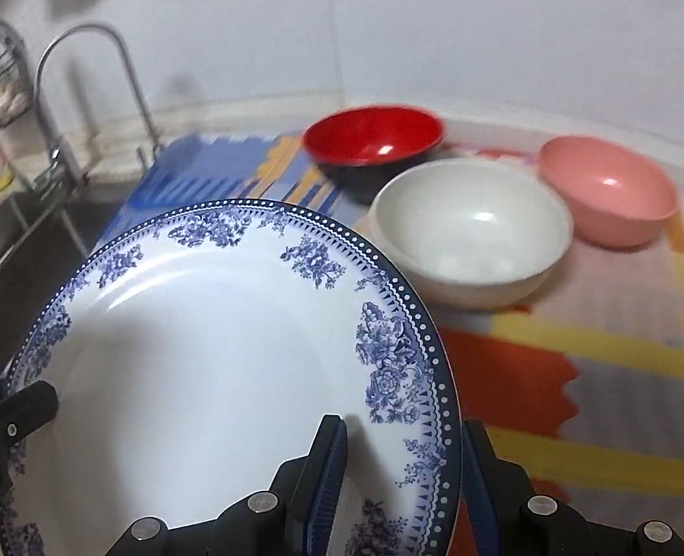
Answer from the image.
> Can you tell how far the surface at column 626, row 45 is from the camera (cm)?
About 25.7 centimeters.
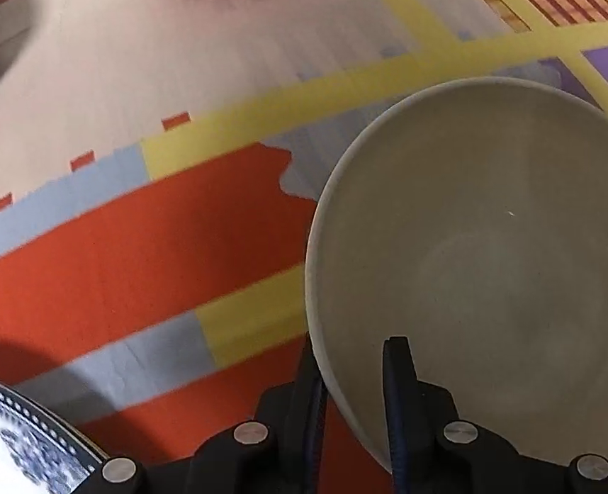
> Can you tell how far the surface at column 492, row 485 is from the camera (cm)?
About 5.9 centimeters.
